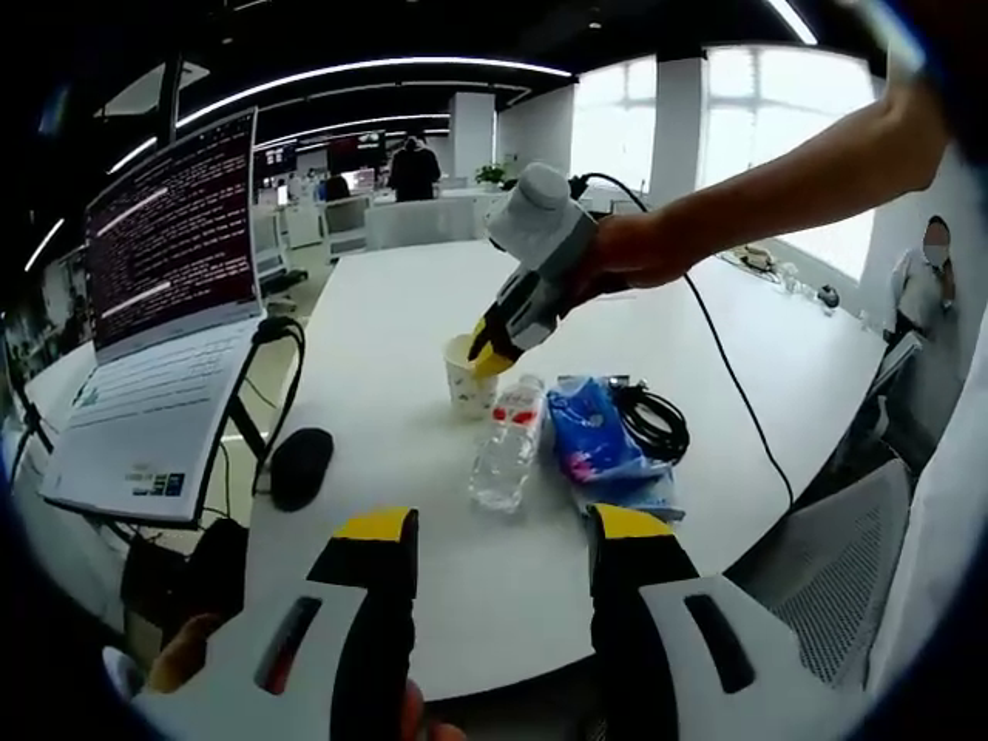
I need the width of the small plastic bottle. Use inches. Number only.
1.7
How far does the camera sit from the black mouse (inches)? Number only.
10.8
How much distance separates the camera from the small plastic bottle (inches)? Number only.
11.1
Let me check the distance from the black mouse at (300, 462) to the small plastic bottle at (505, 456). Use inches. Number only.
8.3
